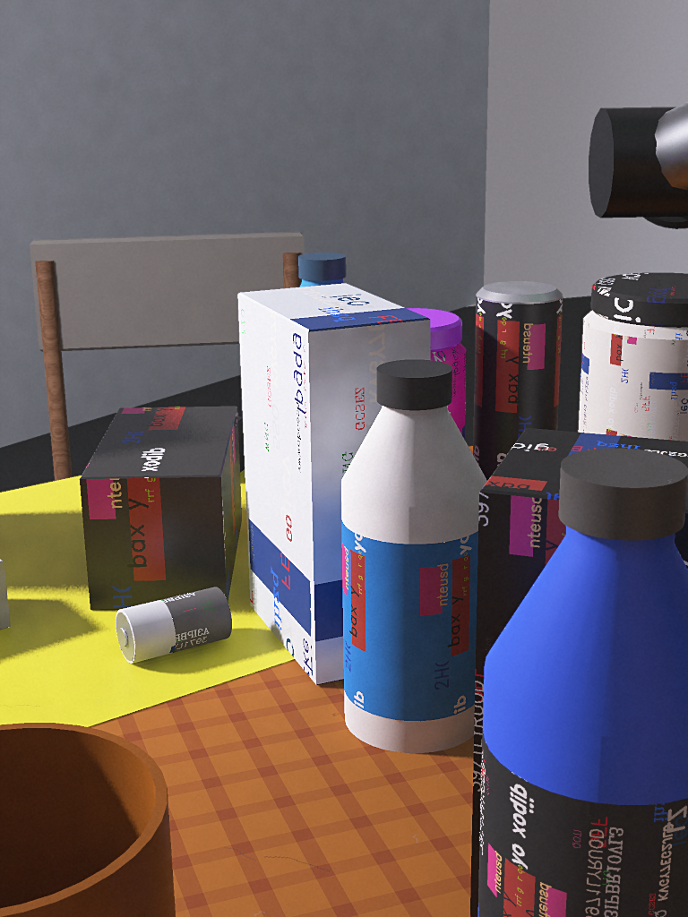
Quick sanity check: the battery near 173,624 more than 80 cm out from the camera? no
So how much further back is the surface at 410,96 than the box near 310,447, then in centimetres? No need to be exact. ~452 cm
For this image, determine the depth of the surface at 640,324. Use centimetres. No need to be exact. ~65 cm
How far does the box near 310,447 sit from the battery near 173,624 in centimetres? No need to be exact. ~12 cm
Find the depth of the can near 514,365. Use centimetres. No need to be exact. ~76 cm
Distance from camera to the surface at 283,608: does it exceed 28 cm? yes
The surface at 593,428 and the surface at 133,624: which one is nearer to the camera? the surface at 133,624
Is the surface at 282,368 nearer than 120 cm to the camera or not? yes
